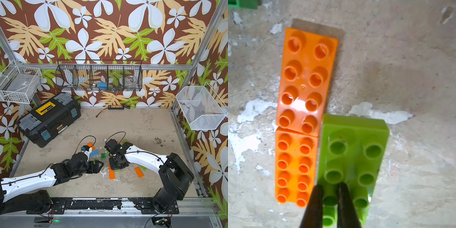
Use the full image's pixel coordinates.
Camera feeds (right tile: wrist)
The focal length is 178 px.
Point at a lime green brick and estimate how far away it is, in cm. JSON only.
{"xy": [351, 155], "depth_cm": 8.6}
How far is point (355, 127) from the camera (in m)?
0.082
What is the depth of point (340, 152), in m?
0.082
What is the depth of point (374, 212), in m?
0.154
